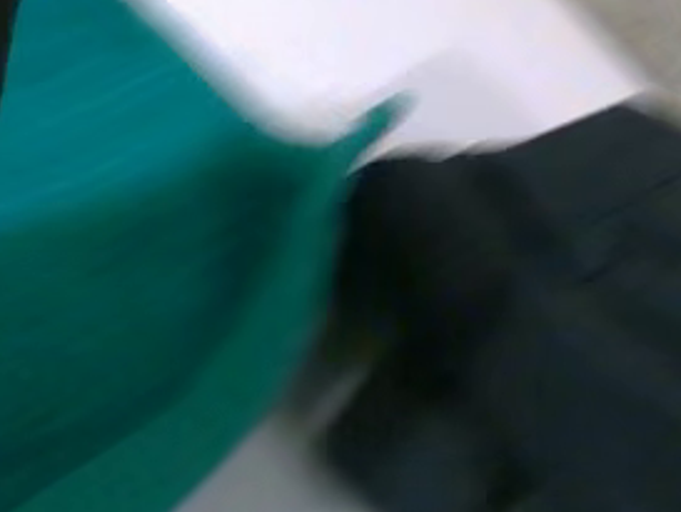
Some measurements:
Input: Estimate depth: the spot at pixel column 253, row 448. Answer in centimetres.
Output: about 24.5 cm
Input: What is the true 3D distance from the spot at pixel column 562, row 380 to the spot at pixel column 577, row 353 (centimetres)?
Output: about 0.9 cm
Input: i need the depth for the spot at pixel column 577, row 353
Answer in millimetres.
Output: about 250 mm
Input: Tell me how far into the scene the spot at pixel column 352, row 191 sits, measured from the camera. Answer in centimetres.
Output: about 27.1 cm
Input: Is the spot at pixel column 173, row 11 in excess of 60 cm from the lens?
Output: no
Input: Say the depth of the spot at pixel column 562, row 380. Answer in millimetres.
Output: about 247 mm
